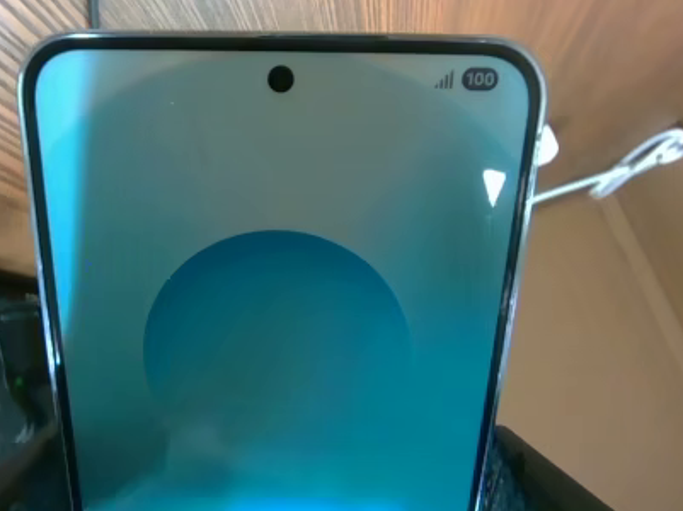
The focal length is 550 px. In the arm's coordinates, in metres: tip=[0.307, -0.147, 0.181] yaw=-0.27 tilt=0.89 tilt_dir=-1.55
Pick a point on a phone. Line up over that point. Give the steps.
Phone: pixel (281, 176)
Spot straight below the gripper: (275, 455)
Error right in the picture ≈ 0.013 m
Error up in the picture ≈ 0.032 m
Picture right, in the arm's axes = (cos(yaw), sin(yaw)) = (cos(-0.27), sin(-0.27)) = (0.964, -0.267)
Picture up, in the arm's axes = (-sin(yaw), cos(yaw)) = (0.267, 0.964)
Move = error right · picture right + error up · picture up = 0.013 · (0.964, -0.267) + 0.032 · (0.267, 0.964) = (0.021, 0.027) m
Target = tip + move = (0.307, -0.147) + (0.021, 0.027) = (0.328, -0.120) m
Length of the move = √(0.021² + 0.027²) = 0.034 m
Lined up already (within 0.02 m)? 0.034 ≥ 0.02, so no
